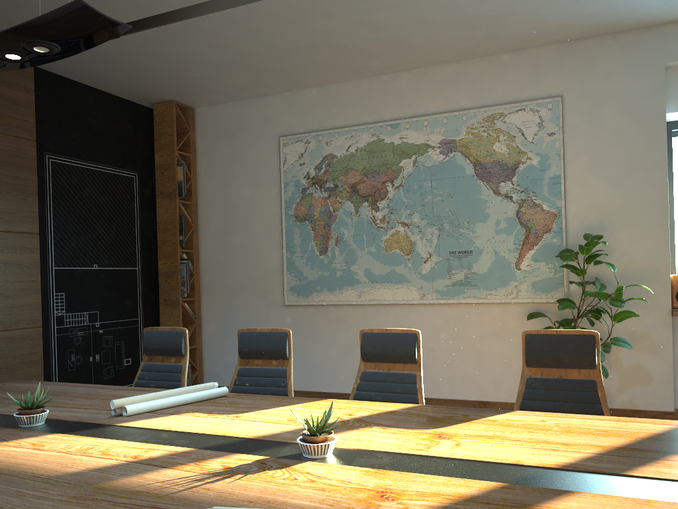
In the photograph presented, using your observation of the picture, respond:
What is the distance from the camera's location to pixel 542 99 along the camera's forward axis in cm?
590

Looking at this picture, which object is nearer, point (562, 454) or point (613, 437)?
point (562, 454)

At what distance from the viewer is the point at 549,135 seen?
19.3 ft

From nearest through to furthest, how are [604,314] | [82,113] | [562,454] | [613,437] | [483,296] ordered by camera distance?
[562,454]
[613,437]
[604,314]
[483,296]
[82,113]

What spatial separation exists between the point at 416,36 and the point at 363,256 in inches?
93.7

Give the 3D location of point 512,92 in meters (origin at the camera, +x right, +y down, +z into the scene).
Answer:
(1.79, -1.94, 6.03)

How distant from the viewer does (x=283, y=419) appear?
269 cm

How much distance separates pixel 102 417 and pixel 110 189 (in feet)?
15.4

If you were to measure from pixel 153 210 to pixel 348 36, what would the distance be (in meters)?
3.52

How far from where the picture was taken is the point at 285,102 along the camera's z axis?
712 cm

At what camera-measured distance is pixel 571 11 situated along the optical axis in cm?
515

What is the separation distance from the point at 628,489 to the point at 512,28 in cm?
483

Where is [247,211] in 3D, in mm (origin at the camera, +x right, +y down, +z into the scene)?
(-1142, -876, 7361)

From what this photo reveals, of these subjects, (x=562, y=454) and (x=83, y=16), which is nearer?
(x=562, y=454)

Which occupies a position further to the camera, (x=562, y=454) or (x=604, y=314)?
(x=604, y=314)

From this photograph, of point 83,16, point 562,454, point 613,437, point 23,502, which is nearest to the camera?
point 23,502

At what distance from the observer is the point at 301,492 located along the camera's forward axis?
1.75 m

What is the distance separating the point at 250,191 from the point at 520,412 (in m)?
5.33

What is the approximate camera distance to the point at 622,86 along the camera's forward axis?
562 cm

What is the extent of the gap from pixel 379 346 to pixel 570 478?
1.81 meters

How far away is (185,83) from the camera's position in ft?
22.0

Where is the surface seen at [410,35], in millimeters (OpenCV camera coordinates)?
(673, -2327, 5549)

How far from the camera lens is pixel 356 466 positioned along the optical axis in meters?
1.98
